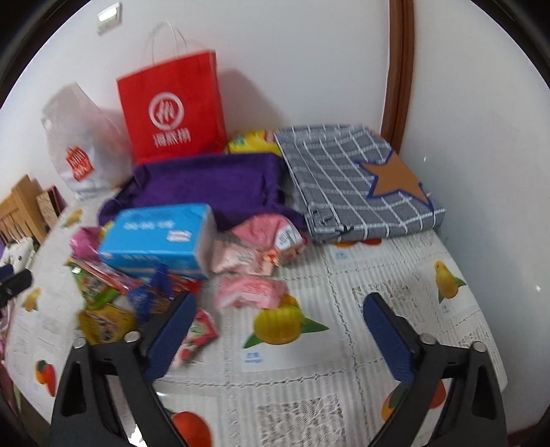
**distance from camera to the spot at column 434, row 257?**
The camera is 26.4 cm from the spot at column 434, row 257.

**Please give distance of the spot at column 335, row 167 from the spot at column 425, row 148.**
Roughly 27.9 cm in a straight line.

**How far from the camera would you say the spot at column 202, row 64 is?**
Depth: 28.7 cm.

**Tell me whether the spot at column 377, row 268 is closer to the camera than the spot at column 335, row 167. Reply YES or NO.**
YES

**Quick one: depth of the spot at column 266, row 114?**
The spot at column 266, row 114 sits about 49.6 cm away.

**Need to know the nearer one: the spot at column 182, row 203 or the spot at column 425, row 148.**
The spot at column 182, row 203 is closest.

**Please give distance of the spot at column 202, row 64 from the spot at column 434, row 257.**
They're about 52.9 cm apart.

